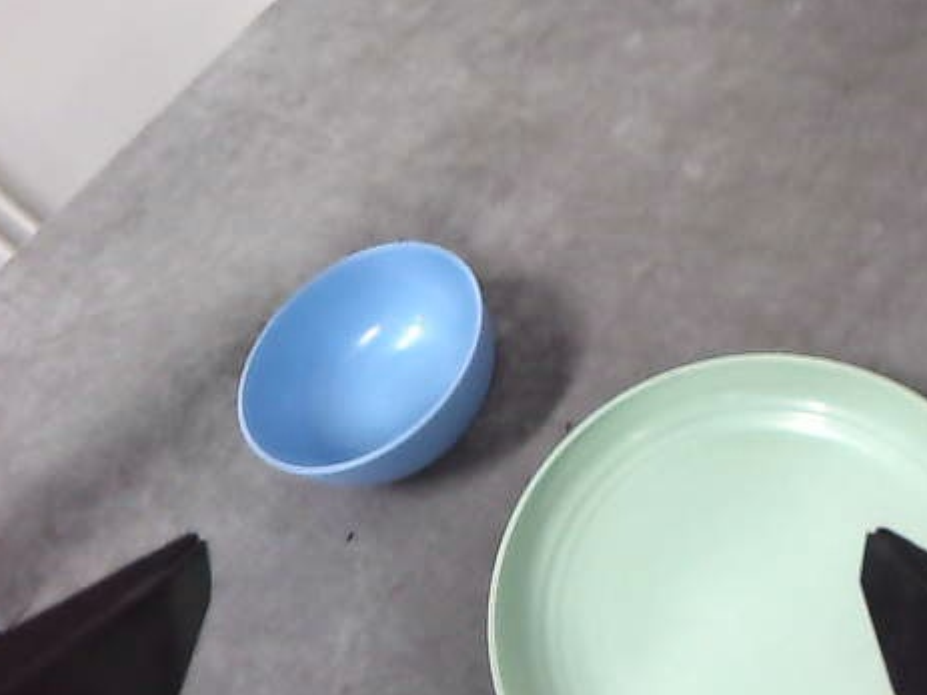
From fingertips to the bowl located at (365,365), what's the distance (cm)?
Answer:
Approximately 38.7 cm.
Along the direction of approach, how far does the plate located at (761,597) lie ahead of the tips (cm)?
Answer:
Approximately 18.3 cm.
How far is the plate laterally from where the fingertips are (cm)?
Answer:
Right: 8.6 cm.
What's the vertical misalignment between the gripper heading and the plate, seen in the wrist cam (cm)?
Answer:
Down: 14.4 cm.
